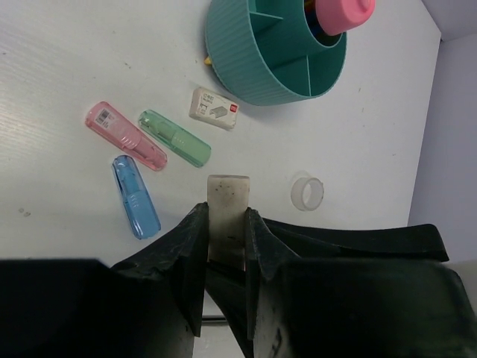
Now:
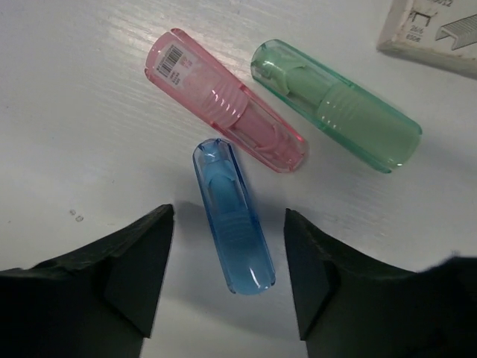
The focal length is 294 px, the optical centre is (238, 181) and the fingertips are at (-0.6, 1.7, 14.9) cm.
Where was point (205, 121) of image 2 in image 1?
[117, 146]
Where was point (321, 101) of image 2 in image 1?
[172, 136]
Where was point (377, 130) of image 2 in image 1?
[195, 148]
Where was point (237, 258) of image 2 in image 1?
[141, 216]
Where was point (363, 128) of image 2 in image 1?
[190, 148]
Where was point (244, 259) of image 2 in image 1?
[144, 216]
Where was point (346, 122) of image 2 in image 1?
[183, 146]
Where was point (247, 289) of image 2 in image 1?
[148, 234]
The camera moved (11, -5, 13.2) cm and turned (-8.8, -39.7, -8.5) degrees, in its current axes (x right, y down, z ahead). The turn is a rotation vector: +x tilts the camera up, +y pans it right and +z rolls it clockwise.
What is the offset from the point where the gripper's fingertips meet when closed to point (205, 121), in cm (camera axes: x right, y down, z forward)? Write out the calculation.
In image 1: (117, 146)
Lens distortion: small
Without the rotation = (117, 146) rotated by (8.8, 39.7, 8.5) degrees = (339, 97)
Disparity in x = 339 - 205 = 134 px
Pixels from centre = 339 - 238 = 101 px
Depth = (focal length · move right - pixels from centre · move ahead) / disparity = (294 · 11 - 101 · 13.2) / 134 = (3234 - 1333.2) / 134 = 1900.8 / 134 = 14.2 cm
Right of the camera = (x - centre x) · depth / focal length = (205 - 238) · 14.2 / 294 = -1.6 cm
Down from the camera = (y - centre y) · depth / focal length = (121 - 181) · 14.2 / 294 = -2.9 cm
From the fingertips = (right, down, depth) - fingertips = (-1.6, -2.9, 14.2) - (-0.6, 1.7, 14.9) = (-1.0, -4.6, -0.7) cm
Between the fingers? no
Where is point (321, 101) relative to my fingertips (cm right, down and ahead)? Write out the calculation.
In image 1: (172, 136)
Lens distortion: small
Without the rotation = (172, 136) rotated by (8.8, 39.7, 8.5) degrees = (403, 85)
Disparity in x = 403 - 321 = 82 px
Pixels from centre = 403 - 238 = 165 px
Depth = (focal length · move right - pixels from centre · move ahead) / disparity = (294 · 11 - 165 · 13.2) / 82 = (3234 - 2178) / 82 = 1056 / 82 = 12.9 cm
Right of the camera = (x - centre x) · depth / focal length = (321 - 238) · 12.9 / 294 = 3.6 cm
Down from the camera = (y - centre y) · depth / focal length = (101 - 181) · 12.9 / 294 = -3.5 cm
From the fingertips = (right, down, depth) - fingertips = (3.6, -3.5, 12.9) - (-0.6, 1.7, 14.9) = (4.2, -5.2, -2.0) cm
Between the fingers? no
